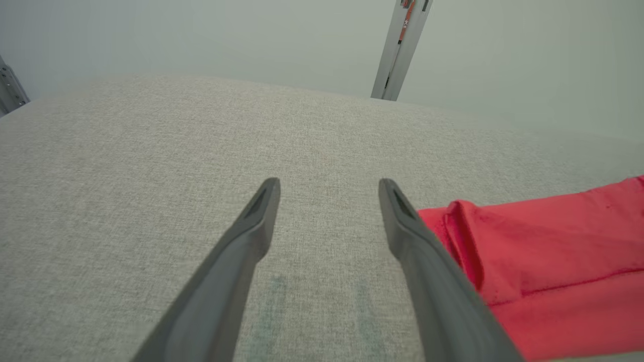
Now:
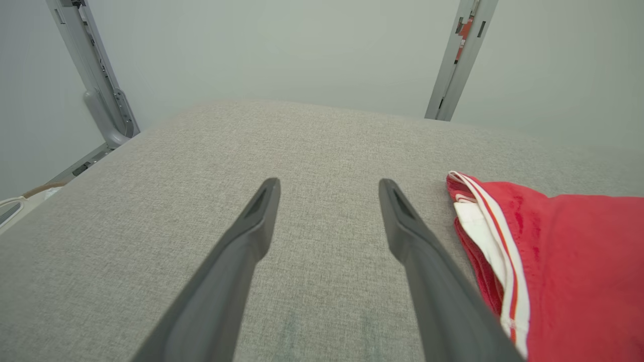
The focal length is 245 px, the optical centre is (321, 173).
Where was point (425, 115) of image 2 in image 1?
[372, 95]
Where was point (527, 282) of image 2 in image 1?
hidden
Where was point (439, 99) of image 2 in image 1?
[385, 79]
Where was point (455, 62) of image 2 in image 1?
[398, 42]
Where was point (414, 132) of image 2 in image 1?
[351, 112]
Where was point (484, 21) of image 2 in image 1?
out of view
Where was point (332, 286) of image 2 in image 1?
hidden
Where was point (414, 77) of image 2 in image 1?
[358, 53]
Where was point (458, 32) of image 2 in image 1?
[402, 4]
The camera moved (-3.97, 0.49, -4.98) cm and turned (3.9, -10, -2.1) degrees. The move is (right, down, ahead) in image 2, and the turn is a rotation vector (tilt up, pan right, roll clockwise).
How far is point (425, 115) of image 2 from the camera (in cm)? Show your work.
Match in image 1: (372, 95)
Lens distortion: small
Corrected for the turn = (372, 95) rotated by (-3.9, 10, 2.1) degrees = (420, 112)
Disparity in x = 420 - 425 = -5 px, too small to triangulate
Depth by eye ~ 69.1 cm
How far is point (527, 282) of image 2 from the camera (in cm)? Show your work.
Match in image 1: hidden, so can't triangulate
Depth by eye ~ 15.6 cm
